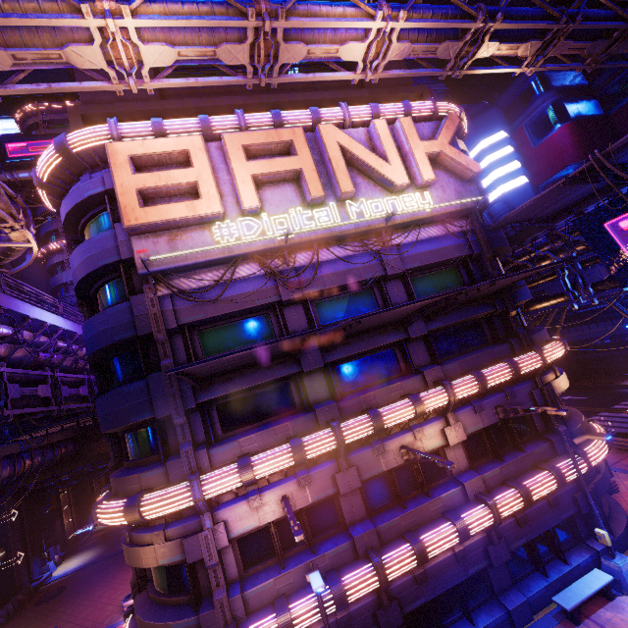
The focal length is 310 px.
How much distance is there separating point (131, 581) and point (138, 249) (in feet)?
43.7

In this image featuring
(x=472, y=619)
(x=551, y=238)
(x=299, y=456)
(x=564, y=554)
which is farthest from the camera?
(x=551, y=238)

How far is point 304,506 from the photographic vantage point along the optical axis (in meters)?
11.9

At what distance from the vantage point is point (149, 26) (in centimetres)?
1016

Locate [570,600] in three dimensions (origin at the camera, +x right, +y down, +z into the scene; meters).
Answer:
(9.54, 10.64, 11.68)

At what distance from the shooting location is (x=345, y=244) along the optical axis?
44.7 feet

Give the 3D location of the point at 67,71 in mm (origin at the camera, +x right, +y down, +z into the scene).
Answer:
(-59338, -58395, 75500)

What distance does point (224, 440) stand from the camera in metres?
11.6

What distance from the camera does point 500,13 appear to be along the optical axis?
13.6 metres

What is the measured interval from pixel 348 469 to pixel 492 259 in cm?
1213

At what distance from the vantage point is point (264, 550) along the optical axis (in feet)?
37.5

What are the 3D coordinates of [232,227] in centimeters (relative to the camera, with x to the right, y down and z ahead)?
(-316, -335, 1212)

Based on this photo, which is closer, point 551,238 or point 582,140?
point 551,238

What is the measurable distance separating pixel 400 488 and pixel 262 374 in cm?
747

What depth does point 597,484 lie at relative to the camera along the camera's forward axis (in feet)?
46.9

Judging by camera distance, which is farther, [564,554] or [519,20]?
[519,20]

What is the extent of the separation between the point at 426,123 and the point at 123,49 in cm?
1311

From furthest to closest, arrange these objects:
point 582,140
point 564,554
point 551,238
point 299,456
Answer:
point 582,140 > point 551,238 > point 564,554 > point 299,456

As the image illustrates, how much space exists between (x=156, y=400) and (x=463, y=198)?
15806 mm

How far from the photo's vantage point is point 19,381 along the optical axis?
57.8 ft

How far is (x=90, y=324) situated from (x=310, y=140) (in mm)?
11810

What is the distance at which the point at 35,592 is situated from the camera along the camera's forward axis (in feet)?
93.3

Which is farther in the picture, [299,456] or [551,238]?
[551,238]
